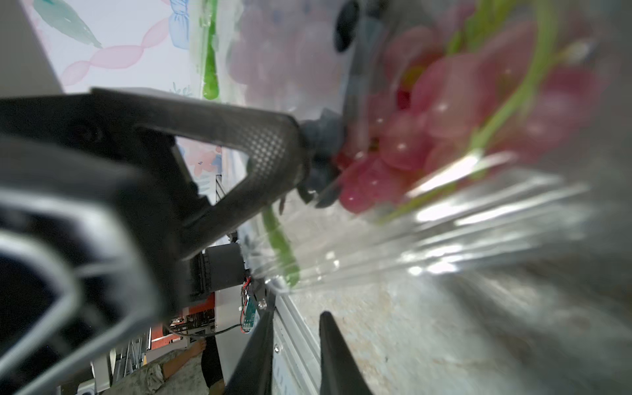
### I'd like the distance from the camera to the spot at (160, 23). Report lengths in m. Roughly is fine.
0.48m

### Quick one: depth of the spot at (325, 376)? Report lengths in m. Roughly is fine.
0.07m

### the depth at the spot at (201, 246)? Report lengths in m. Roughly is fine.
0.09m

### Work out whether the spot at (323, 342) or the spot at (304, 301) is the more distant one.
the spot at (304, 301)

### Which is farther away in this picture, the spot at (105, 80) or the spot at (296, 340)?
the spot at (105, 80)

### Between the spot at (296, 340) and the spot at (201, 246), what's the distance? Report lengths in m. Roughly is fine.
0.20m

